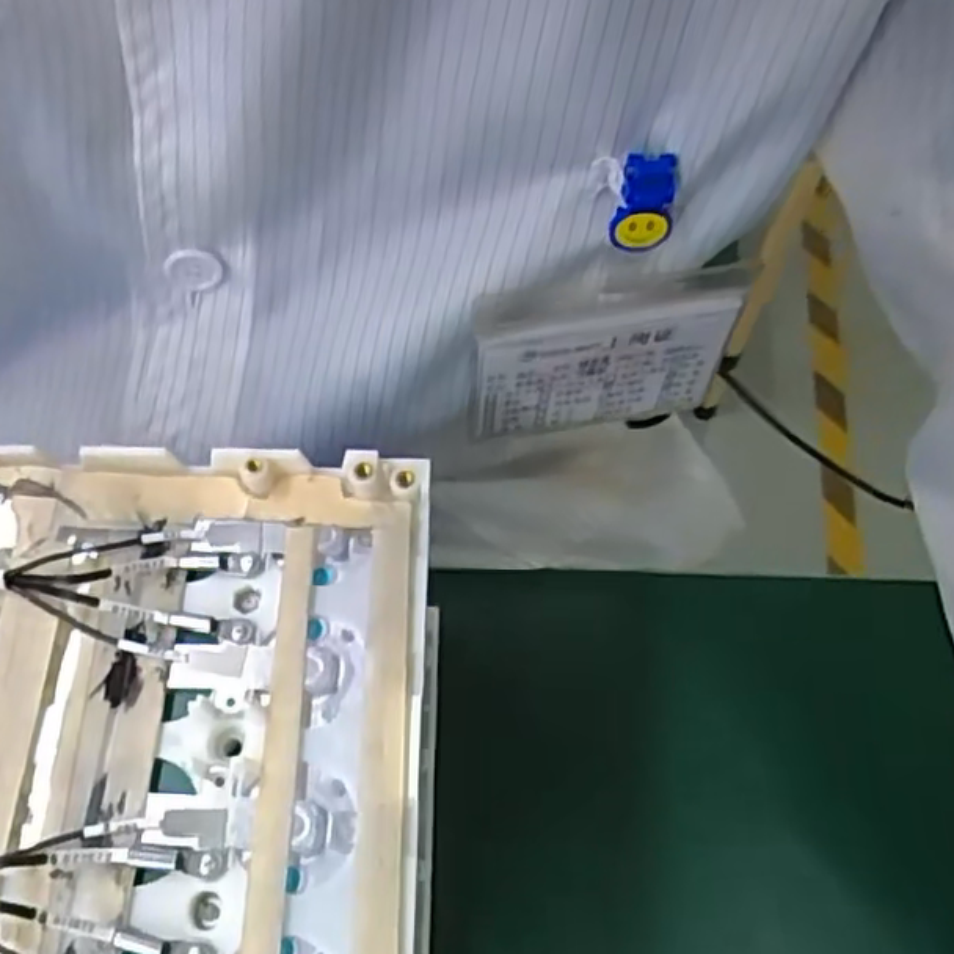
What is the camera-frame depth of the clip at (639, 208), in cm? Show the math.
Edge pixels: (650, 153), (637, 253)
Actual span across the view ≈ 3.0 cm
Span in the image = √((650 − 637)² + (253 − 153)²) = 101 px
Focal length ≈ 910 px
Distance from the camera = focal length × actual span ÷ span in the image = 910 × 3.0 ÷ 101 = 27.0 cm
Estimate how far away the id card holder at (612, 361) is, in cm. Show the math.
Edge pixels: (475, 364), (730, 335)
Actual span across the view ≈ 9.5 cm
Span in the image = √((730 − 475)² + (364 − 335)²) = 257 px
Distance from the camera = focal length × actual span ÷ span in the image = 910 × 9.5 ÷ 257 = 33.6 cm
